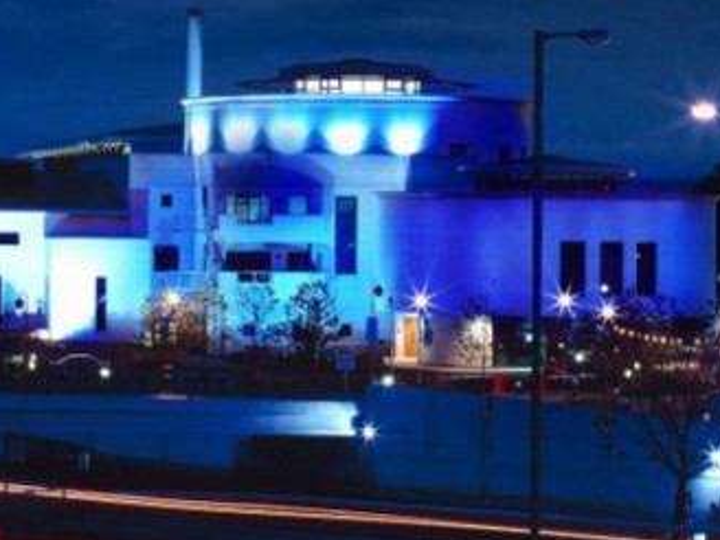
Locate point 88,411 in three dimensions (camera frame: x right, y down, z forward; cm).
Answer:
(-988, 517, 6857)

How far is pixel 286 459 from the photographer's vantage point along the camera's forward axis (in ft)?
234

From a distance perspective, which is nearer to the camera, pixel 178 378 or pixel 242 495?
pixel 242 495

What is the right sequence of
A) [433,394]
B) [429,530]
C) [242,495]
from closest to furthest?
[429,530]
[242,495]
[433,394]

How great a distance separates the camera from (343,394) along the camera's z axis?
235 ft

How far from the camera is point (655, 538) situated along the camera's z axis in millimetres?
47141

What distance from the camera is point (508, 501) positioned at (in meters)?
59.9

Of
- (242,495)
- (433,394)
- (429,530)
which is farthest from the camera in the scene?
(433,394)

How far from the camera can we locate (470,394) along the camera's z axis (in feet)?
214

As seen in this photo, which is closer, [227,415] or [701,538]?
[701,538]

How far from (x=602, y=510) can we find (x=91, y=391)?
2096 centimetres

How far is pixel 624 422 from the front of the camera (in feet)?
194

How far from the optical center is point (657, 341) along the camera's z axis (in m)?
64.6

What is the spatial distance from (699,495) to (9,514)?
2119cm

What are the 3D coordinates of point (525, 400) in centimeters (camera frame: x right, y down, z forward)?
(538, 425, 6216)

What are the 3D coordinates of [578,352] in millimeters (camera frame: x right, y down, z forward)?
(8561, 3236, 75191)

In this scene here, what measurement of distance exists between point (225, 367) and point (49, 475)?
1072 centimetres

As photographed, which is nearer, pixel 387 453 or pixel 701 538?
pixel 701 538

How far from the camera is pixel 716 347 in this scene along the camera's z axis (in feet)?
206

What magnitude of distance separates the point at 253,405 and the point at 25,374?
901 cm

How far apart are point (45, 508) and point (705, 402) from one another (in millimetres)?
20103

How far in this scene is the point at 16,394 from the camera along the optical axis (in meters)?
69.0

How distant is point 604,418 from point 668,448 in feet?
7.23
